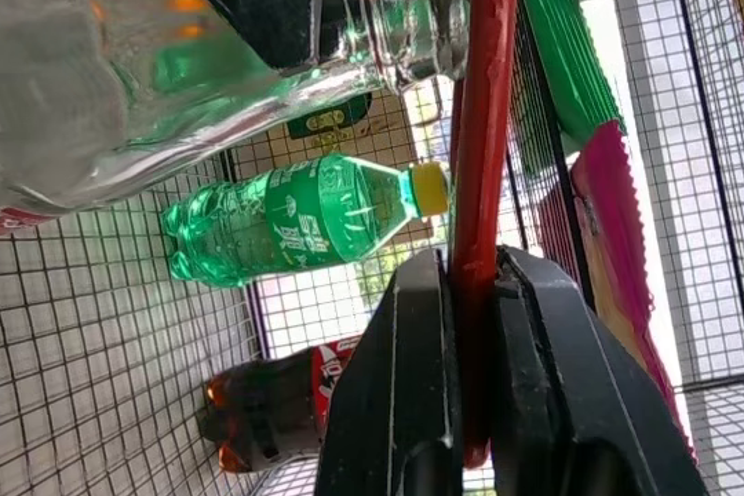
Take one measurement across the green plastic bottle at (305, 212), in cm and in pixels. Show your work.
Physical size ≈ 5.7 cm
Edges: (296, 164), (316, 269)
Size in the image = √((316 − 296)² + (269 − 164)²) = 107 px
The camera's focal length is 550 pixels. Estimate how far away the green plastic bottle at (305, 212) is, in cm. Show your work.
Distance from the camera = focal length × physical size ÷ size in the image = 550 × 5.7 ÷ 107 = 29.3 cm
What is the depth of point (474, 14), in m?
0.072
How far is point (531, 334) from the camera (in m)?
0.070
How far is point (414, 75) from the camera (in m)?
0.088
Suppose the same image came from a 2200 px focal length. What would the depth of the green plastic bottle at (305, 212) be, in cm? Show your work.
Distance from the camera = focal length × physical size ÷ size in the image = 2200 × 5.7 ÷ 107 = 117.2 cm
